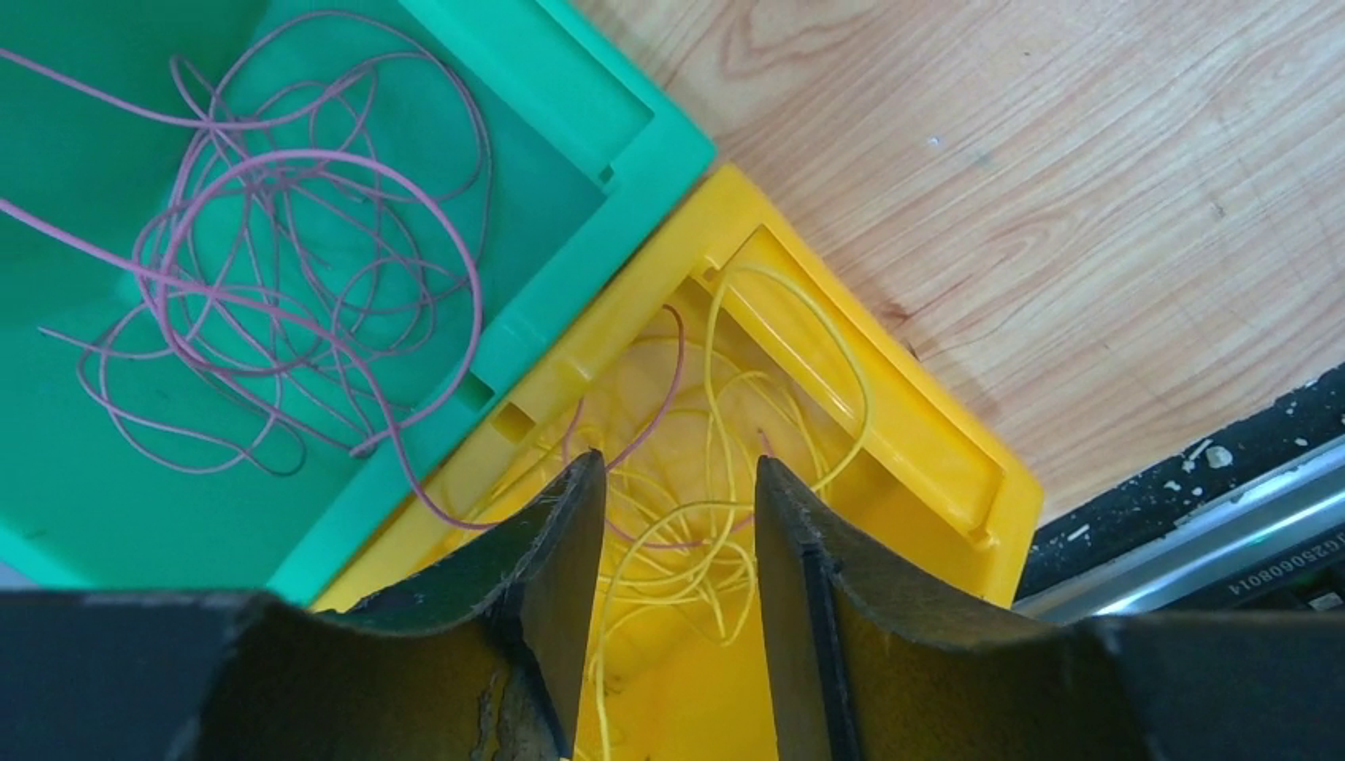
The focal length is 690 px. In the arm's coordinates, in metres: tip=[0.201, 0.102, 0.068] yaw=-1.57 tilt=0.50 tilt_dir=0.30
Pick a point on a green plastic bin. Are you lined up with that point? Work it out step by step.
Green plastic bin: pixel (114, 522)
Going straight down, the gripper lands at: (712, 362)
Offset right in the picture ~ -0.146 m
Offset up in the picture ~ -0.030 m
Picture right, in the arm's axes = (cos(yaw), sin(yaw)) = (cos(-1.57), sin(-1.57)) = (0.001, -1.000)
Picture up, in the arm's axes = (-sin(yaw), cos(yaw)) = (1.000, 0.001)
Move = offset right * picture right + offset up * picture up = -0.146 * (0.001, -1.000) + (-0.030) * (1.000, 0.001) = (-0.030, 0.146) m
Target = tip + move = (0.201, 0.102) + (-0.030, 0.146) = (0.171, 0.248) m
Distance to move = sqrt((-0.030)**2 + 0.146**2) = 0.149 m
Lined up (within 0.02 m)? 0.149 >= 0.02, so no
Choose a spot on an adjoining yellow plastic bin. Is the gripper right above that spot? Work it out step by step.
Adjoining yellow plastic bin: pixel (936, 490)
Going straight down, the gripper lands at: (712, 362)
Offset right in the picture ~ 0.061 m
Offset up in the picture ~ -0.014 m
Picture right, in the arm's axes = (cos(yaw), sin(yaw)) = (cos(-1.57), sin(-1.57)) = (0.001, -1.000)
Picture up, in the arm's axes = (-sin(yaw), cos(yaw)) = (1.000, 0.001)
Move = offset right * picture right + offset up * picture up = 0.061 * (0.001, -1.000) + (-0.014) * (1.000, 0.001) = (-0.014, -0.061) m
Target = tip + move = (0.201, 0.102) + (-0.014, -0.061) = (0.187, 0.041) m
Distance to move = sqrt((-0.014)**2 + (-0.061)**2) = 0.063 m
Lined up (within 0.02 m)? 0.063 >= 0.02, so no
